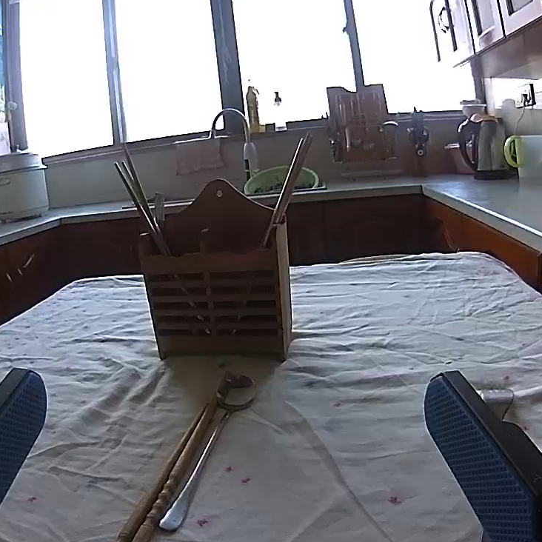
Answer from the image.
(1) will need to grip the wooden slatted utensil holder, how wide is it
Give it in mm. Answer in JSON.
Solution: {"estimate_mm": 155}
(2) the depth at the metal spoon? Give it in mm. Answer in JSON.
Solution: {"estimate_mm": 250}
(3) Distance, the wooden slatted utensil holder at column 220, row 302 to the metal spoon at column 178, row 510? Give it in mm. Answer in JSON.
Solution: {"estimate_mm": 245}
